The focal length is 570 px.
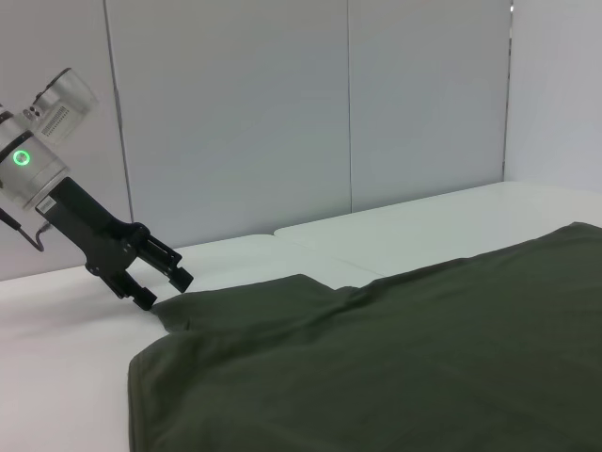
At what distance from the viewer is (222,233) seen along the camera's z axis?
0.885m

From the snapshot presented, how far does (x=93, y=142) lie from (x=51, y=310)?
24.3cm

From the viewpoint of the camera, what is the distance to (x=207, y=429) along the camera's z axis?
1.244ft

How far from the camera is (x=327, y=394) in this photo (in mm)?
413

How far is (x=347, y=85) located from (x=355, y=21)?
0.103 metres

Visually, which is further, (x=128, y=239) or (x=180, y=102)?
(x=180, y=102)

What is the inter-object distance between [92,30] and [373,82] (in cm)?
47.2

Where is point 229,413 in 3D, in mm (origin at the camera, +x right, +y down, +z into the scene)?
(-53, 128, 394)

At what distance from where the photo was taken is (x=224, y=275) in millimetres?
707

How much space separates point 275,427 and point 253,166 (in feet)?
1.871

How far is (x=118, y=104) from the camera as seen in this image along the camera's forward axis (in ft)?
2.501

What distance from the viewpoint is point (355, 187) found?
101.9 cm

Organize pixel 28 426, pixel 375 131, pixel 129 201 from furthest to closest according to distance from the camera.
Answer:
pixel 375 131
pixel 129 201
pixel 28 426

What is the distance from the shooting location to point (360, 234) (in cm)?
86.9

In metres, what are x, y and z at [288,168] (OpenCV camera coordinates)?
(-0.030, -0.099, 0.932)

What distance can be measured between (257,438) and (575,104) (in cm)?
94.5

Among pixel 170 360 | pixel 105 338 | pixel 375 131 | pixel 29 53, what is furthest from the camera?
pixel 375 131

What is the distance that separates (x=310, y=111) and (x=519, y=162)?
0.503m

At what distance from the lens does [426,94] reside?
1068mm

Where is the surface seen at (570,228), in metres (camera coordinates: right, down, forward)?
(0.367, 0.000, 0.799)

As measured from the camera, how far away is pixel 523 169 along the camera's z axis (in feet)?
3.881

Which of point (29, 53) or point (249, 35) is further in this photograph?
point (249, 35)

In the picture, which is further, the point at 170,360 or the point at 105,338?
the point at 105,338
